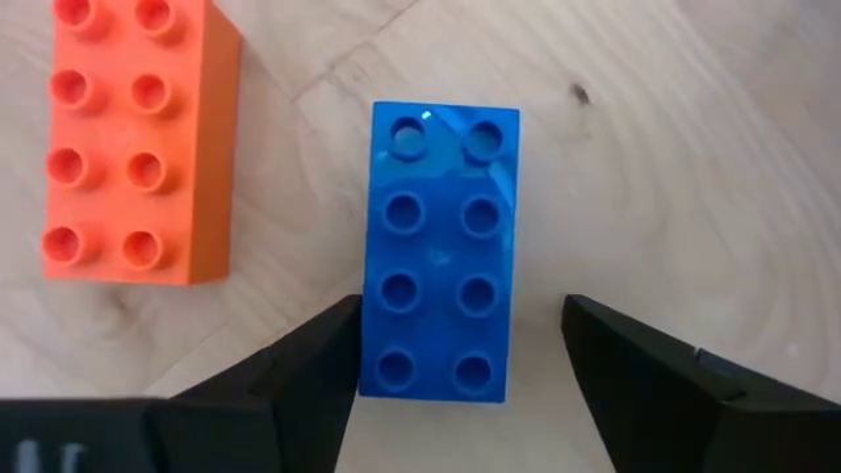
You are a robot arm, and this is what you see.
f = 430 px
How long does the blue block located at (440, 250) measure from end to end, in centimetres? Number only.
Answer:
5.4
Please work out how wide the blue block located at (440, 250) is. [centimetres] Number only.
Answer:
2.8
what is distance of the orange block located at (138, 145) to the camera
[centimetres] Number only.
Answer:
8.5
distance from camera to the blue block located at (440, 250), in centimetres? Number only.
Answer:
7.9
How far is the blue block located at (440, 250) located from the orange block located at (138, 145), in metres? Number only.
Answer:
0.064
